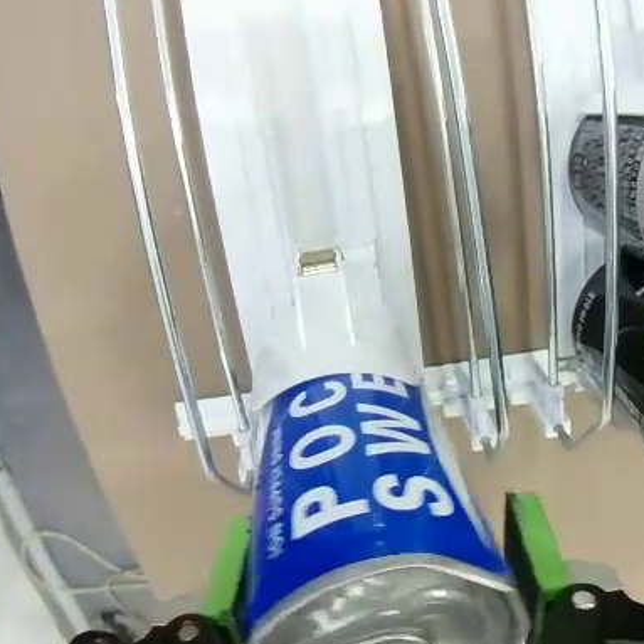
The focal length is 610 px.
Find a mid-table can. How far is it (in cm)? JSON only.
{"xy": [384, 622], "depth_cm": 10.1}
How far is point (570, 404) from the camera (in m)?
0.25
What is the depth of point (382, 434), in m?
0.13
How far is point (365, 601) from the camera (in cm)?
9.8
